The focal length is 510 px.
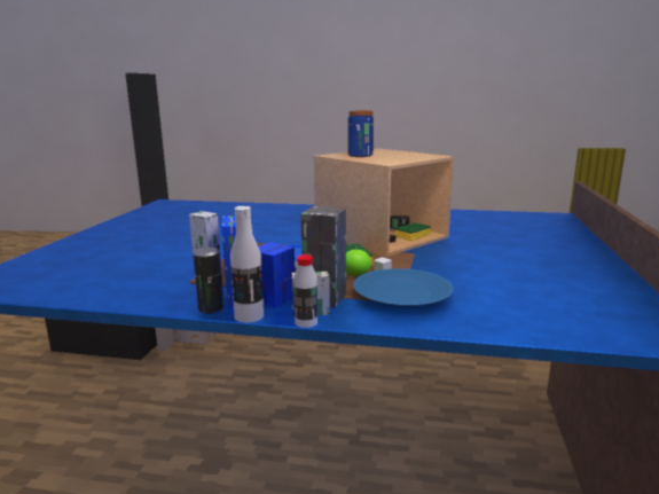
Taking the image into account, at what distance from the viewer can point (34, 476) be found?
1706 mm

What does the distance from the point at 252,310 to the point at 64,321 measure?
1825mm

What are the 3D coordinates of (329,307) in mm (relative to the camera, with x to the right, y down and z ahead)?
(0, 126, 1061)

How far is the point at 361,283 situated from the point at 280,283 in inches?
7.93

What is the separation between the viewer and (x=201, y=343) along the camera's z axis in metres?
2.58

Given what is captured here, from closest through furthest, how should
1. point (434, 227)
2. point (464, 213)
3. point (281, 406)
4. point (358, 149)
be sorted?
point (358, 149)
point (434, 227)
point (464, 213)
point (281, 406)

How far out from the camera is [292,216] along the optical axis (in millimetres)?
1903

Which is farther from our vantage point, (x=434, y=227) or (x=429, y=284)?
(x=434, y=227)

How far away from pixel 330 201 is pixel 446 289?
1.780 ft

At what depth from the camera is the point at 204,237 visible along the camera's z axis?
1107mm

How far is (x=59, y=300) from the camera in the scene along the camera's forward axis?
115.1 centimetres

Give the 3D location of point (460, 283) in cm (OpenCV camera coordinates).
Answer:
(31.5, 8.8, 123.0)

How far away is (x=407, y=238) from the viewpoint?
5.075 feet

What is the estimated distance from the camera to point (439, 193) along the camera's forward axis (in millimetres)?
1584

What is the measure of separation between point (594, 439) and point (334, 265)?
1064 mm

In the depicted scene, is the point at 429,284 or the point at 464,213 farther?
the point at 464,213

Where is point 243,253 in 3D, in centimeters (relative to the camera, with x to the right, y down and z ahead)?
(-16.7, 1.3, 99.5)

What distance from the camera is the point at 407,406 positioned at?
2.07m

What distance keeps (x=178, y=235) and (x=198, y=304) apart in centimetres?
64.6

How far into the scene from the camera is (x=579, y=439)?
1.68 metres

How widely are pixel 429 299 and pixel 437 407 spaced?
110.1cm

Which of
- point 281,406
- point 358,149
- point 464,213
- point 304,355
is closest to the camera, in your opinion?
point 358,149
